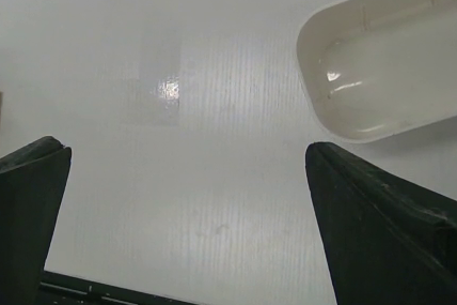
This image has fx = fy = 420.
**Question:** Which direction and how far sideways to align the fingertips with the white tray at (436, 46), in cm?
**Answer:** 20.6 cm to the right.

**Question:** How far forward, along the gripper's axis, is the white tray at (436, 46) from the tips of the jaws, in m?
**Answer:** 0.174 m.

